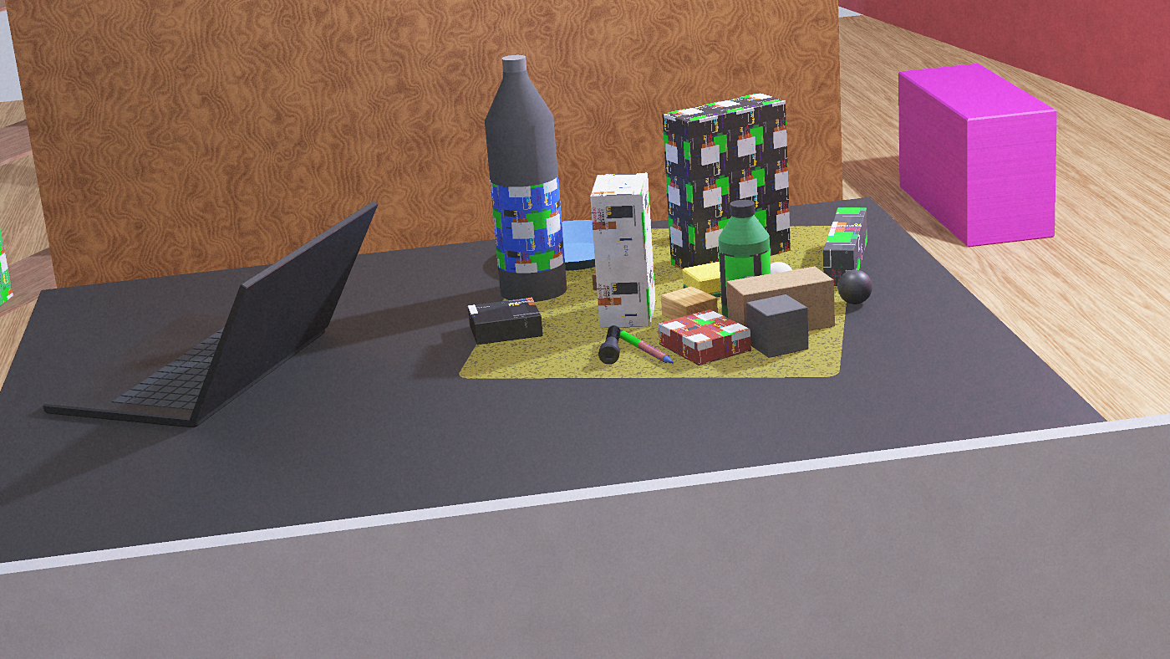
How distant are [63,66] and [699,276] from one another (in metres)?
1.006

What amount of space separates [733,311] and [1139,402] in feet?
4.902

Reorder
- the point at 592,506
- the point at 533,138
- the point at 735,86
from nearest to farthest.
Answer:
1. the point at 592,506
2. the point at 533,138
3. the point at 735,86

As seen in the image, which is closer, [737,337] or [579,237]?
[737,337]

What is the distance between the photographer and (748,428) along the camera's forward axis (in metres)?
1.975

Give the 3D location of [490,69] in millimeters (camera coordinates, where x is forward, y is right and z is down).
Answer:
(2776, -141, -388)

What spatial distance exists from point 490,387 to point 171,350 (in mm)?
433

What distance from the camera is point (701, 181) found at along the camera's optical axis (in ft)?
7.920

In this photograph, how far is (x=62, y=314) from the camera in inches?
97.92

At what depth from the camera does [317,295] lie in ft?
7.339

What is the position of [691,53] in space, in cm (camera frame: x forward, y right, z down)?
(281.3, 16.1, -41.7)

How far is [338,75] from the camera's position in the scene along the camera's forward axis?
9.010ft

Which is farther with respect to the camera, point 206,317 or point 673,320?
point 206,317

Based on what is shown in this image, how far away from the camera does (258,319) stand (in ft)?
6.837

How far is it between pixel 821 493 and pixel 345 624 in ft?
1.336

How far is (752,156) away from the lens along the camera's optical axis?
96.24 inches

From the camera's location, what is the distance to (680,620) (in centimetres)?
156.4

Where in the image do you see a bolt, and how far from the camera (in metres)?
(610,346), 2.166 metres
